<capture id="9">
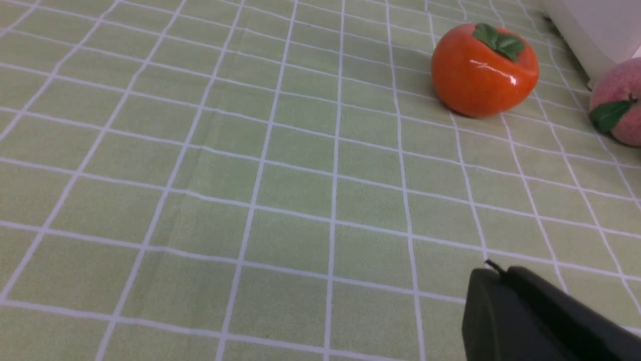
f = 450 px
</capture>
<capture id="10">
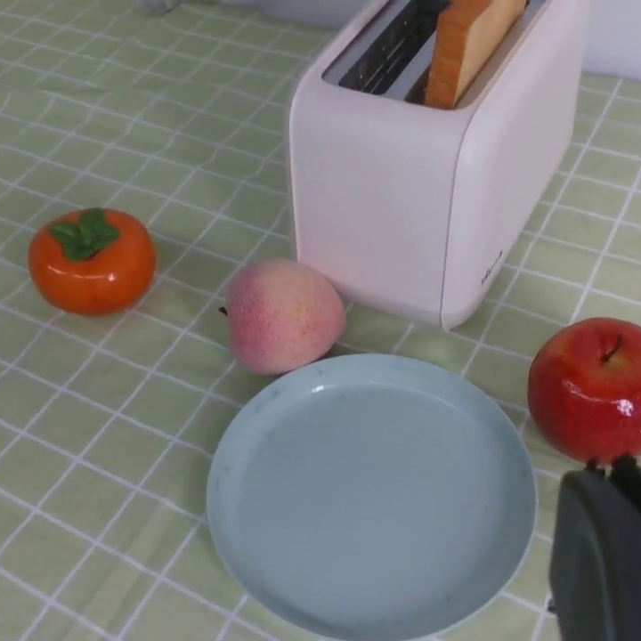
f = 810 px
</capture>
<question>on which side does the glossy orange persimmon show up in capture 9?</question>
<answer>right</answer>
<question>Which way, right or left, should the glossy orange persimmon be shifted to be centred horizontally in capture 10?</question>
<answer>right</answer>
